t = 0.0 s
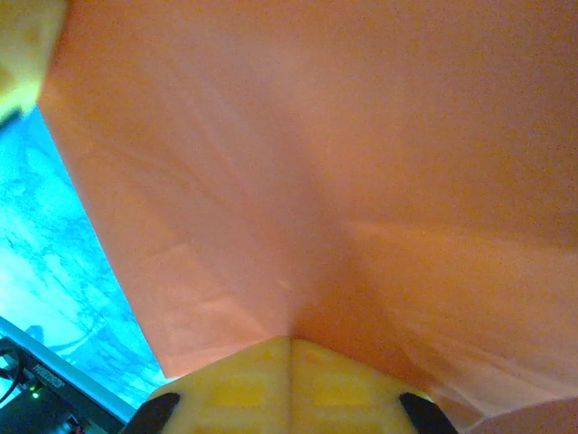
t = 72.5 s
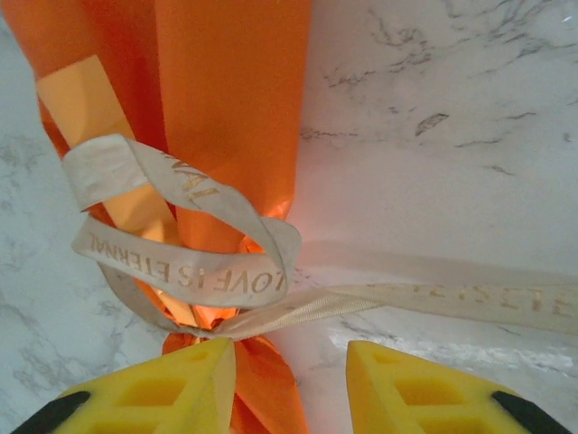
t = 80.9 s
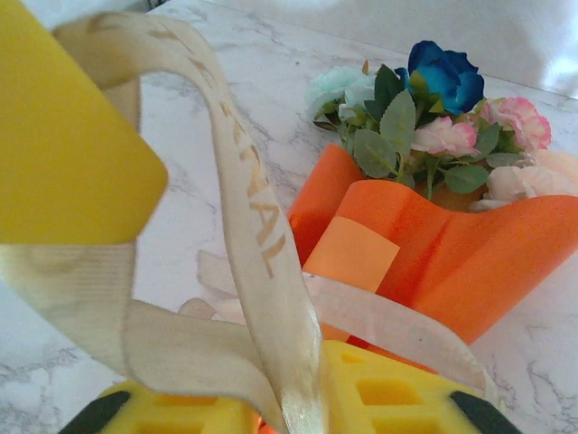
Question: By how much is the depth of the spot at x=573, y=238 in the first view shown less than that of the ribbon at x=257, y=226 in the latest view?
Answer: 2.1 cm

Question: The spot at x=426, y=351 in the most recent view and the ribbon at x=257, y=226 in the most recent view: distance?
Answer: About 15.5 cm

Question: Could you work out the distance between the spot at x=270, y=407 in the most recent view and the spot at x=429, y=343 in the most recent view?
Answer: About 13.9 cm

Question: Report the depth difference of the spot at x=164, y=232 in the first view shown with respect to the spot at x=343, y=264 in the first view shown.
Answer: About 2.9 cm

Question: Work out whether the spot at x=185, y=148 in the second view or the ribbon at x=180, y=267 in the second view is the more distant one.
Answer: The ribbon at x=180, y=267 in the second view

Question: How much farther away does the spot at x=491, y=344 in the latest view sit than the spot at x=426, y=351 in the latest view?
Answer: About 6.7 cm

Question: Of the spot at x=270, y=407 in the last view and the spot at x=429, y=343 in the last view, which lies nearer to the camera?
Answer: The spot at x=270, y=407 in the last view

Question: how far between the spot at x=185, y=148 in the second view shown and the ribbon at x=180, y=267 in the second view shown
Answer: About 5.1 cm

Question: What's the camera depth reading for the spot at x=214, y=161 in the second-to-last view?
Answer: About 13.2 cm

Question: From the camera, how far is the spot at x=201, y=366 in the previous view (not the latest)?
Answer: About 7.4 cm

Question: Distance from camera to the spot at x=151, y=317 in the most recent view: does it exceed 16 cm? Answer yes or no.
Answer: No

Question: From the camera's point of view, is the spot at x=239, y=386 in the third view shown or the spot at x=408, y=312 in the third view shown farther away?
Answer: The spot at x=408, y=312 in the third view shown

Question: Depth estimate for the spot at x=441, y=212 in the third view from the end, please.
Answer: About 5.7 cm

